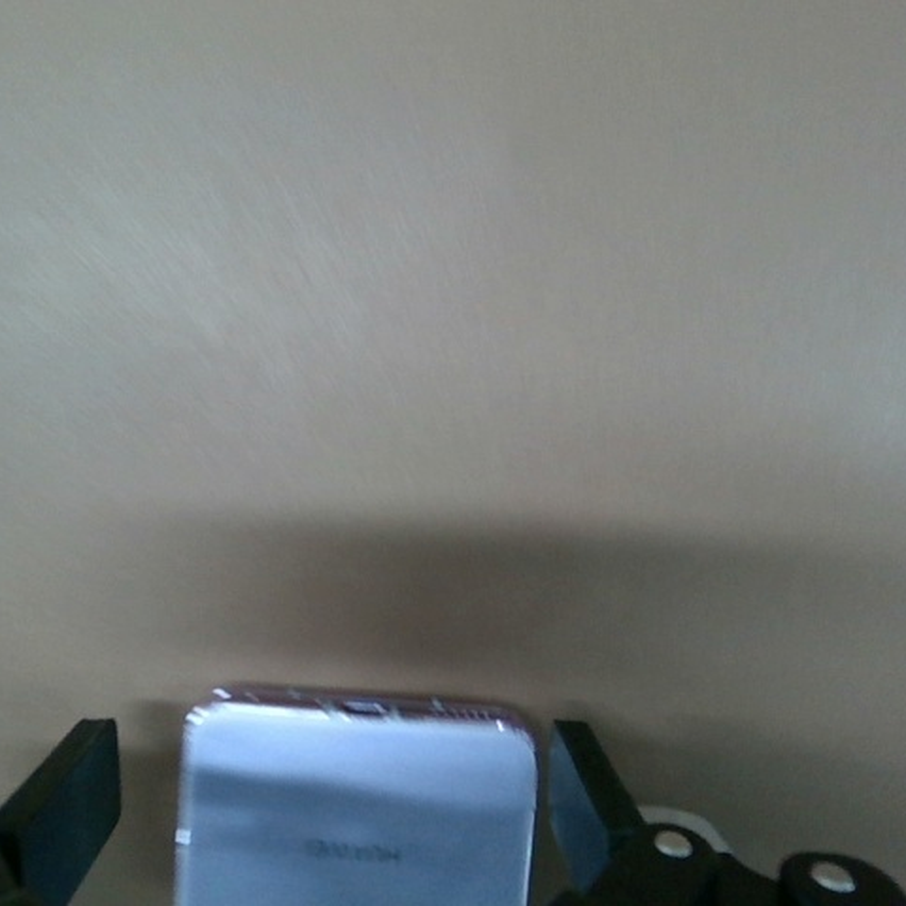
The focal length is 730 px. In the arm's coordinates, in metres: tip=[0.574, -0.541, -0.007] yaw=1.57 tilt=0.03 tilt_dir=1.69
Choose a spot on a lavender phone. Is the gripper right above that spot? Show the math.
Lavender phone: pixel (319, 797)
Going straight down, the gripper lands at: (335, 737)
Gap right in the image ~ -0.003 m
Gap up in the image ~ -0.004 m
Image right, in the arm's axes = (cos(yaw), sin(yaw)) = (cos(1.57), sin(1.57)) = (0.001, 1.000)
Image up, in the arm's axes = (-sin(yaw), cos(yaw)) = (-1.000, 0.001)
Move = gap right * image right + gap up * image up = -0.003 * (0.001, 1.000) + (-0.004) * (-1.000, 0.001) = (0.004, -0.003) m
Target = tip + move = (0.574, -0.541) + (0.004, -0.003) = (0.578, -0.544) m
Length of the move = sqrt(0.004**2 + (-0.003)**2) = 0.005 m
Lined up (within 0.02 m)? 0.005 < 0.02, so yes
